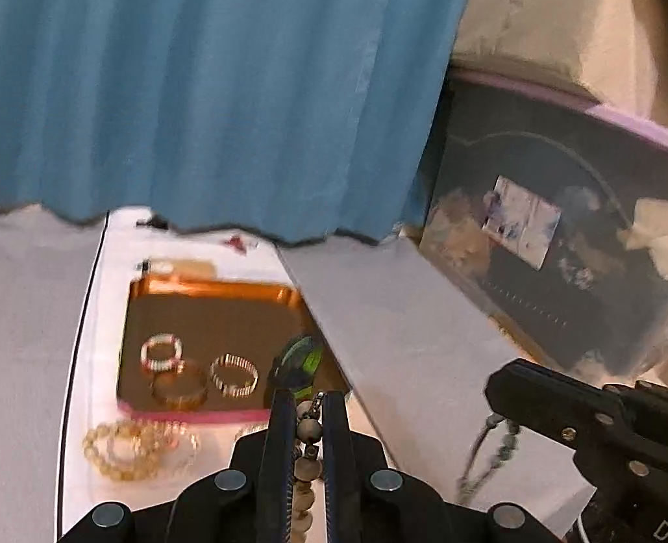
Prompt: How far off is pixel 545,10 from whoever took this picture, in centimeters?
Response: 46 cm

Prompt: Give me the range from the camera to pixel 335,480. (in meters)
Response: 0.08 m

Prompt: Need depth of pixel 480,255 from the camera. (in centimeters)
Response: 75 cm

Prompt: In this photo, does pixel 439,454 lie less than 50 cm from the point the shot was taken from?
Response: yes

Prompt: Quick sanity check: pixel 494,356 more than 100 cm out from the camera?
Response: no

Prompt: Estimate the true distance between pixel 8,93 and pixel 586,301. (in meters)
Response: 1.00 m

